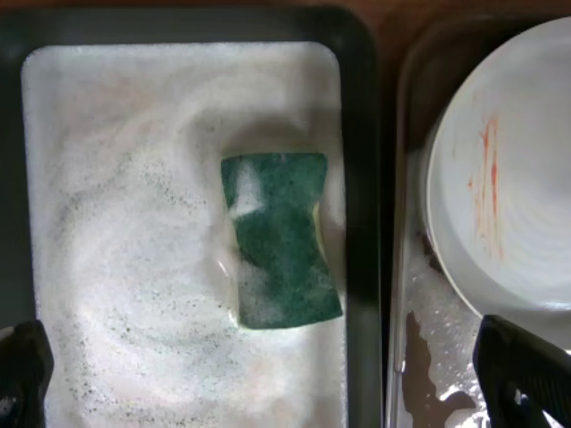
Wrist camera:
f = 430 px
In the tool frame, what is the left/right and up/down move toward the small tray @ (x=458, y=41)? Right by 11.2 centimeters, then up by 4.0 centimeters
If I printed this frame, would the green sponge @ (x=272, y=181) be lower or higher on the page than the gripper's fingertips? Higher
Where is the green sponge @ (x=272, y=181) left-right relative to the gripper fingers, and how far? Right by 0.4 centimeters
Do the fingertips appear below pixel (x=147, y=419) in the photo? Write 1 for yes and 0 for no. 0
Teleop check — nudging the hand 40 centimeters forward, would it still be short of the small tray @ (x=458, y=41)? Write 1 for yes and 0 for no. 0
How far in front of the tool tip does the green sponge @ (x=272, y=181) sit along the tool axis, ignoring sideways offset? Around 12.2 centimeters
